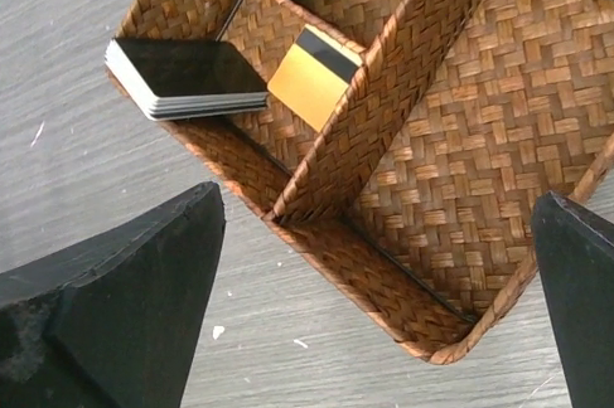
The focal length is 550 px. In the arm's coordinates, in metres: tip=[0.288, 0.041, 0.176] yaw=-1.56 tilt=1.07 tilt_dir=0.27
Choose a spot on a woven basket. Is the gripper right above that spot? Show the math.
Woven basket: at (520, 18)
Where the gripper would land: (507, 204)
Offset right in the picture ~ 0.010 m
Offset up in the picture ~ 0.102 m
Picture right, in the arm's axes = (cos(yaw), sin(yaw)) = (cos(-1.56), sin(-1.56)) = (0.011, -1.000)
Picture up, in the arm's axes = (-sin(yaw), cos(yaw)) = (1.000, 0.011)
Move = offset right * picture right + offset up * picture up = 0.010 * (0.011, -1.000) + 0.102 * (1.000, 0.011) = (0.102, -0.009) m
New position = tip + move = (0.288, 0.041) + (0.102, -0.009) = (0.390, 0.032) m
Length of the move = sqrt(0.102**2 + (-0.009)**2) = 0.102 m
Lined up (within 0.02 m)? 0.102 >= 0.02, so no
